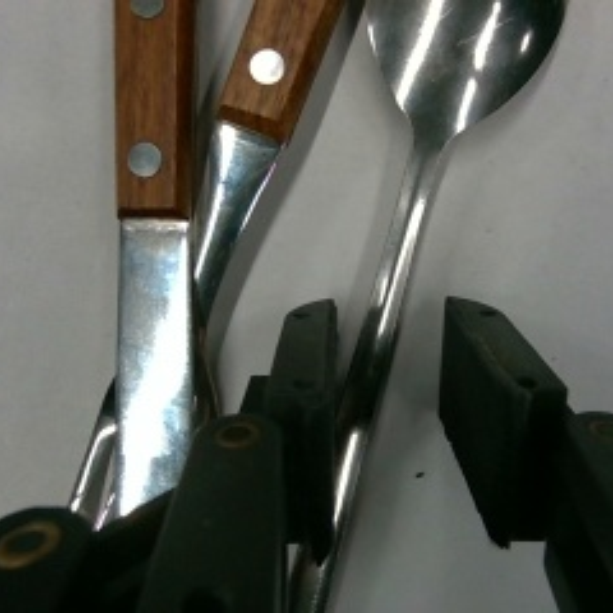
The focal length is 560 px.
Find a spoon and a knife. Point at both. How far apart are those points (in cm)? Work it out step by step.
Spoon: pixel (458, 49), depth ≈ 10.0 cm
Knife: pixel (151, 57), depth ≈ 9.6 cm
Gap in the image plane ≈ 5.4 cm
Depth gap = 10.0 - 9.6 = 0.4 cm
Straight-line distance = √(gap in the image plane² + depth gap²) = √(5.4² + 0.4²) = 5.4 cm
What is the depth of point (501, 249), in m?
0.108
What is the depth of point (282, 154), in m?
0.101
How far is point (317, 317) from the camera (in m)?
0.090
